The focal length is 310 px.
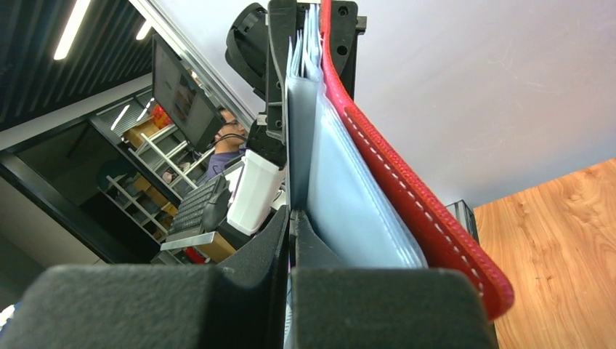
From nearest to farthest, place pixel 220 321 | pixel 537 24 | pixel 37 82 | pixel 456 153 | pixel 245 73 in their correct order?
pixel 220 321 < pixel 245 73 < pixel 537 24 < pixel 456 153 < pixel 37 82

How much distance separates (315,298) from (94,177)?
16.337ft

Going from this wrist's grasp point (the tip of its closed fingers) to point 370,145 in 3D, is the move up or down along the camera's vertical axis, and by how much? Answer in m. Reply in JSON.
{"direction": "up", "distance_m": 0.029}

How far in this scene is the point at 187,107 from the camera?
700mm

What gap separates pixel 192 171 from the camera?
14.438 ft

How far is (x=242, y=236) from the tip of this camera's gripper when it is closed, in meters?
0.38

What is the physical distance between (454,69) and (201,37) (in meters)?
0.54

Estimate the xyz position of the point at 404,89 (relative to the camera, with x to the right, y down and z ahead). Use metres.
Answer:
(0.199, -0.168, 0.627)

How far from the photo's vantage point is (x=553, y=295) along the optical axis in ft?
1.43

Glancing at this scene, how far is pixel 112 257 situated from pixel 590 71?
14.451 ft

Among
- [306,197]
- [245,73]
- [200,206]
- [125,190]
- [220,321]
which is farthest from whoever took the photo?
[125,190]

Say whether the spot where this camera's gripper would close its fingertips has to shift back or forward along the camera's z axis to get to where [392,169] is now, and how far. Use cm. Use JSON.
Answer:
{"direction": "back", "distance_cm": 4.8}

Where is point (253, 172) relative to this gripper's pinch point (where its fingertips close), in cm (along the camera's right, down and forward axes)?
(-6.4, -2.0, 27.7)

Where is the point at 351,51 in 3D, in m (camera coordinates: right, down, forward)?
(0.035, -0.090, 0.234)

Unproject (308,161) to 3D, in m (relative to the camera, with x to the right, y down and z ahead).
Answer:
(0.001, -0.005, 0.132)

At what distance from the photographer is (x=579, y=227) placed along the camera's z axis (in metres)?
0.48

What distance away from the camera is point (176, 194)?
4.32m

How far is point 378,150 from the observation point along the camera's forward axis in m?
0.10

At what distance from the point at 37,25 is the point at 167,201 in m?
2.43

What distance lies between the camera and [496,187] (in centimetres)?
67.2

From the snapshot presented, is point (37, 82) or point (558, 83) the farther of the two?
point (37, 82)

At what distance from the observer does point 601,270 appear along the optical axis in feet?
1.38

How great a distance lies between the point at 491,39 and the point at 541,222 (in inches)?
12.91

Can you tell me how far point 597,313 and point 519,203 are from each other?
9.76 inches

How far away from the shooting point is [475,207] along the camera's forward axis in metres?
0.67

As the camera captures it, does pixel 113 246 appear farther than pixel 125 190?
No

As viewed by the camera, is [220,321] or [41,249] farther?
[41,249]
